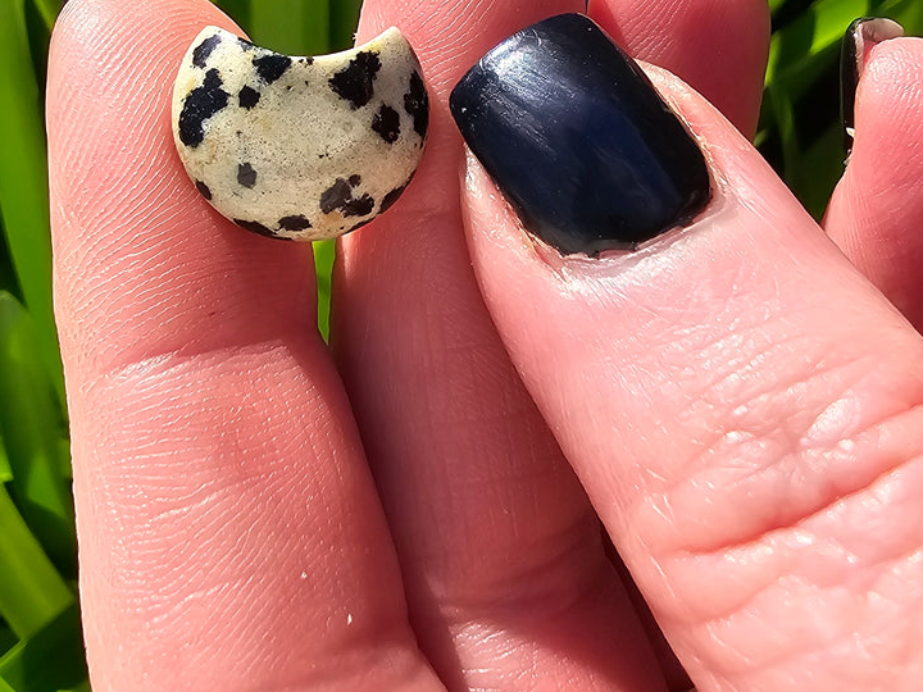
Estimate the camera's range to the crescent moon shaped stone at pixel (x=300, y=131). 7.5 centimetres
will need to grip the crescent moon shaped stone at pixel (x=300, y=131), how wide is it 1.4 centimetres
